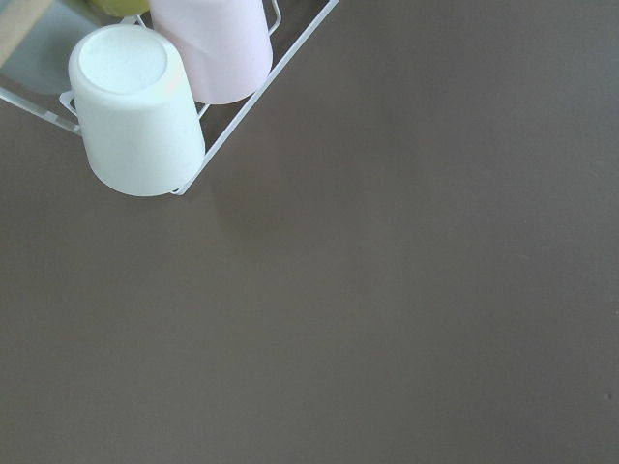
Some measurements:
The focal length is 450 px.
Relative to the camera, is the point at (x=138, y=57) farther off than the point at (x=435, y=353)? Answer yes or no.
no
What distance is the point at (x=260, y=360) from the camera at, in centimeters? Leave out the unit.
38.3
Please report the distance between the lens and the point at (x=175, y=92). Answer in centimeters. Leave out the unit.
23.5
